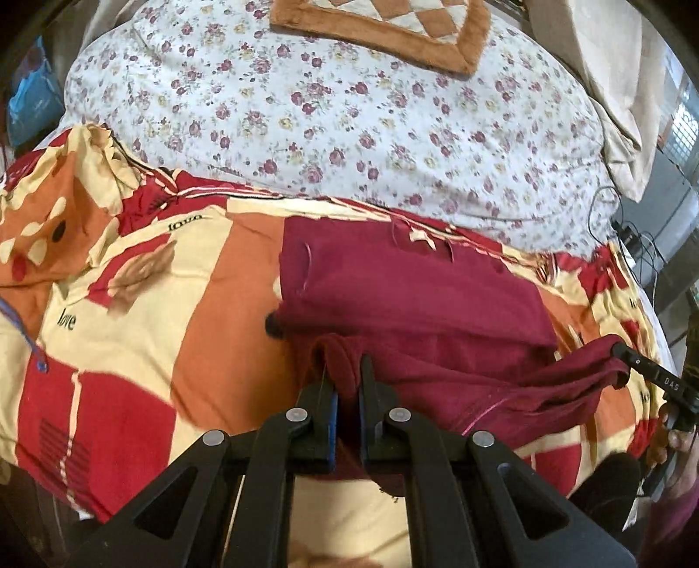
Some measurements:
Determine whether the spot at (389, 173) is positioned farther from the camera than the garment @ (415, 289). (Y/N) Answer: Y.
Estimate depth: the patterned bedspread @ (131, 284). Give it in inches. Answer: 9.2 inches.
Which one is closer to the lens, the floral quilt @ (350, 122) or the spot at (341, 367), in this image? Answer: The spot at (341, 367).
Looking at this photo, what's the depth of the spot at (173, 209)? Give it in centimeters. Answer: 34.3 centimeters.
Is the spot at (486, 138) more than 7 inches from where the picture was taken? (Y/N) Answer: Y.
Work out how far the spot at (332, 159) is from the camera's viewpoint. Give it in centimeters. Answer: 40.9 centimeters.
